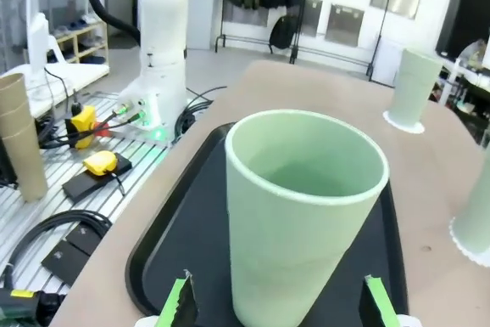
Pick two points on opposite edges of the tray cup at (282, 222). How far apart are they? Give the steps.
Physical size: about 7.5 cm
Opposite edges: (229, 224), (364, 219)
Apparent size = sqrt((364 - 229)^2 + (224 - 219)^2) = 135 px
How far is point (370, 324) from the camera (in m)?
0.114
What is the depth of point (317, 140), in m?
0.198
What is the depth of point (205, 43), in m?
3.586
